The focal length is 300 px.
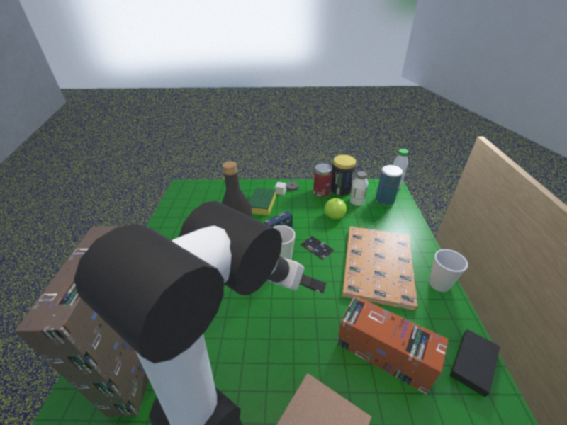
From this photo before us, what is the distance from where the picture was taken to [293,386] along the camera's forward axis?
0.570 metres

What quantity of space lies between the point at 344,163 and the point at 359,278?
16.20 inches

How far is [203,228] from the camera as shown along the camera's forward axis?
33.1 centimetres

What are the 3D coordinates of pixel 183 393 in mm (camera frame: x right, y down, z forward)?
(-106, 191, 314)

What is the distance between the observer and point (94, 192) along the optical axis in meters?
2.463

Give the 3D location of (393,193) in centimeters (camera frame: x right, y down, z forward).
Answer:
(36.0, -6.4, 97.7)

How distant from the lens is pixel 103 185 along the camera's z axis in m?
2.537

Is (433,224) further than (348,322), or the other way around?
(433,224)

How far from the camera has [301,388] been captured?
1.713 feet

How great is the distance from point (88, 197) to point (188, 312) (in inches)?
103.83

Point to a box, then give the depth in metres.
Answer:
(475, 363), 0.578 metres

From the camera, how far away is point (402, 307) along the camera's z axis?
0.702 meters

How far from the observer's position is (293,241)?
0.737 m

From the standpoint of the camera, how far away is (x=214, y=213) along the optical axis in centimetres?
34.3

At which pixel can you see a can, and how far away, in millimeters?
(388, 185), 960 millimeters

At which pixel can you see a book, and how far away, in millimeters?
(380, 268), 775 millimeters

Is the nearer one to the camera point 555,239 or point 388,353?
point 388,353

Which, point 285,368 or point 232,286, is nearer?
point 232,286

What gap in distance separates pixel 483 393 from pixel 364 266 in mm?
339

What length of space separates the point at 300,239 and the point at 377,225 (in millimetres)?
252

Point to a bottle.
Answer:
(358, 189)
